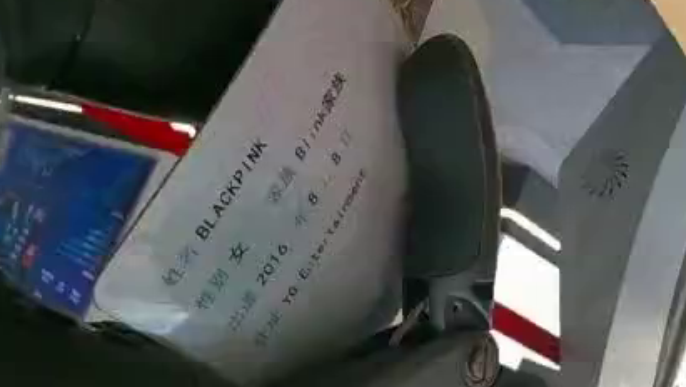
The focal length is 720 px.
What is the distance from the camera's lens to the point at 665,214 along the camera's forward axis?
3.927ft

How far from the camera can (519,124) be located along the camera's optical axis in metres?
2.67

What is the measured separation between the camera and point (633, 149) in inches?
47.52

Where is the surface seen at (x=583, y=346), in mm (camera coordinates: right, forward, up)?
(391, 1130, -248)

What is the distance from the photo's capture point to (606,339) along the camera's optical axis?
110.9 cm

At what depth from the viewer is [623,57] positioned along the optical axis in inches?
73.42

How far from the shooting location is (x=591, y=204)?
4.006 ft

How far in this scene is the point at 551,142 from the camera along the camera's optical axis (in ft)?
8.90

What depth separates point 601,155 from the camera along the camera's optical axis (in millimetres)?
1245

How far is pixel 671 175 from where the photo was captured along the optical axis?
118.9 cm
